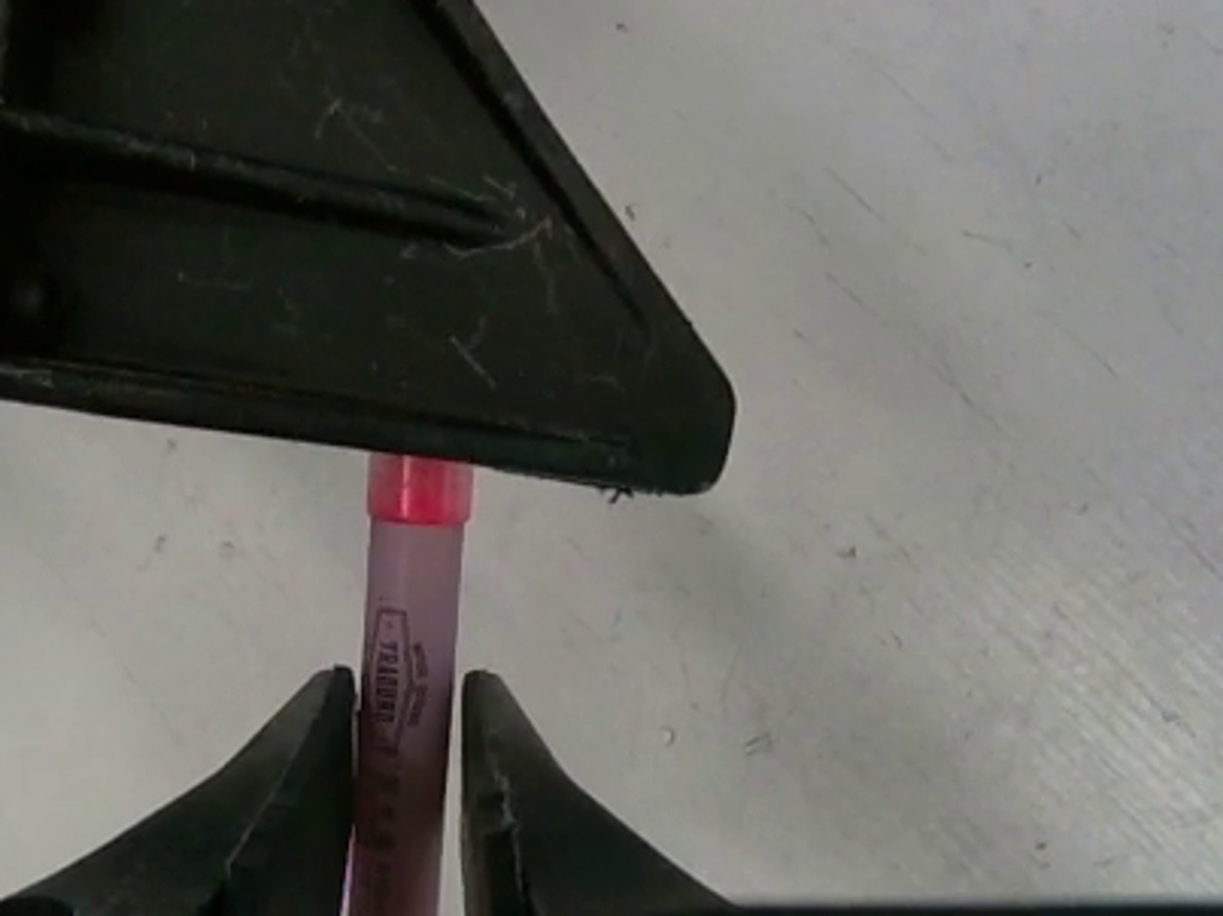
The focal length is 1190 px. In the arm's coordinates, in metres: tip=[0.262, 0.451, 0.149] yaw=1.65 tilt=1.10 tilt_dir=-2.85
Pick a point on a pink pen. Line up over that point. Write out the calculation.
Pink pen: at (417, 498)
Spot straight below the gripper: (405, 702)
Gap right in the picture ≈ 0.007 m
Gap up in the picture ≈ 0.023 m
Picture right, in the arm's axes = (cos(yaw), sin(yaw)) = (cos(1.65), sin(1.65)) = (-0.079, 0.997)
Picture up, in the arm's axes = (-sin(yaw), cos(yaw)) = (-0.997, -0.079)
Move = gap right · picture right + gap up · picture up = 0.007 · (-0.079, 0.997) + 0.023 · (-0.997, -0.079) = (-0.023, 0.005) m
Goal = tip + move = (0.262, 0.451) + (-0.023, 0.005) = (0.239, 0.456) m
Distance to move = √((-0.023)² + 0.005²) = 0.024 m
Already lined up (within 0.02 m)? 0.024 ≥ 0.02, so no
